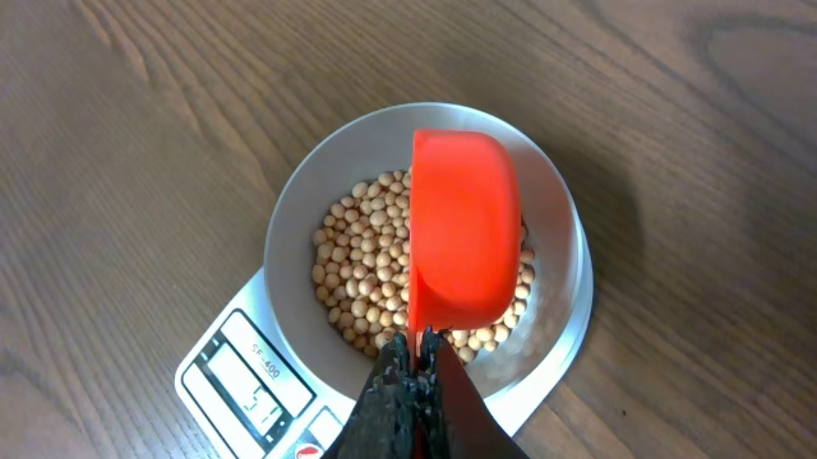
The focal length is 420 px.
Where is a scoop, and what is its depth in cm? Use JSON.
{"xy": [466, 214], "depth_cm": 10.8}
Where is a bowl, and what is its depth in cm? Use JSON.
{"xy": [367, 148], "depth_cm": 18.3}
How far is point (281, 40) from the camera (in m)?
0.305
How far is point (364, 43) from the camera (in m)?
0.289
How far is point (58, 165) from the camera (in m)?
0.314
